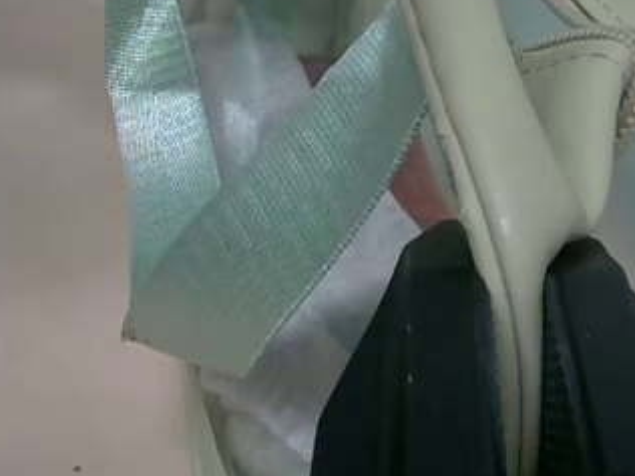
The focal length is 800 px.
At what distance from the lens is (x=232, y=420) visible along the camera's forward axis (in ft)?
0.657

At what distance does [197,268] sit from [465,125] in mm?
54

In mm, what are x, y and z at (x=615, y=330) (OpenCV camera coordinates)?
(25, 8, 66)

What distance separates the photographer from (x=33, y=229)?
254 mm

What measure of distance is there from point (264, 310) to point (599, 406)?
0.208 ft

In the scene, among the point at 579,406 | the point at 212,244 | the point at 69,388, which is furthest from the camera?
the point at 69,388

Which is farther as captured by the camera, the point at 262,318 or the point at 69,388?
the point at 69,388

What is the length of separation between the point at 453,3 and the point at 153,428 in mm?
162

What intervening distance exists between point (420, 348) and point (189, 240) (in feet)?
0.199

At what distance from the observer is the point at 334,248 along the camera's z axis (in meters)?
0.107

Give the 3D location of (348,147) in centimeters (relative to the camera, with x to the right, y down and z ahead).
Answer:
(0.4, -1.2, 10.1)

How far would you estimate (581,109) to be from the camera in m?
0.086

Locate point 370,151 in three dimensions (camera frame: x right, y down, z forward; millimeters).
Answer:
(7, -11, 98)

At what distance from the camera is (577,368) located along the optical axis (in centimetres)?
6.4

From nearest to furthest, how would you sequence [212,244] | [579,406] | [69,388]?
[579,406]
[212,244]
[69,388]

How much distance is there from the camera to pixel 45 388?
8.71 inches

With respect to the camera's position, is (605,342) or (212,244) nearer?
(605,342)

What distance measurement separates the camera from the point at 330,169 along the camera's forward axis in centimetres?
10.4

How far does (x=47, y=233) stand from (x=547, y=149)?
0.669 ft

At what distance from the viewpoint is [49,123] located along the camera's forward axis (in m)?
0.286

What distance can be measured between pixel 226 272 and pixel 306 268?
0.014 m

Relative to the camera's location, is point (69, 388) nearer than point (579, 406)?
No

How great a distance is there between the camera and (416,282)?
7.2cm
